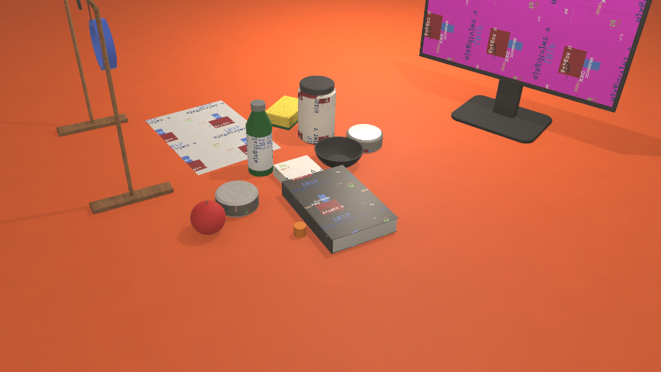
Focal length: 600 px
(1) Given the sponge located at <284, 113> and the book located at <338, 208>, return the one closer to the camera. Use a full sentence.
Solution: Between the sponge located at <284, 113> and the book located at <338, 208>, the one more in the foreground is the book.
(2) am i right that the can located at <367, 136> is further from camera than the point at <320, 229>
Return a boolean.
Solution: True
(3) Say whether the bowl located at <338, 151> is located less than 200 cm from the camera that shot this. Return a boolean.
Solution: True
